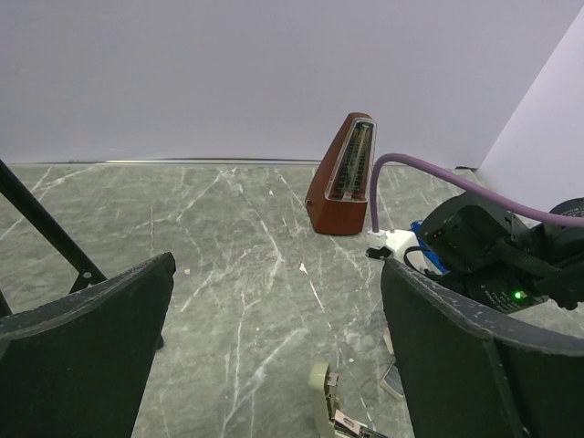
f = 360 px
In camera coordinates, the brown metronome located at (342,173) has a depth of 59.3 cm.
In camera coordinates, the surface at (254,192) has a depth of 69.4 cm.
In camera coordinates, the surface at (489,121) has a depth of 90.4 cm.
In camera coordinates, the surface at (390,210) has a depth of 74.4 cm.
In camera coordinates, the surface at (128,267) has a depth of 49.9 cm.
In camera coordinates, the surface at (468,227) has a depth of 30.4 cm.
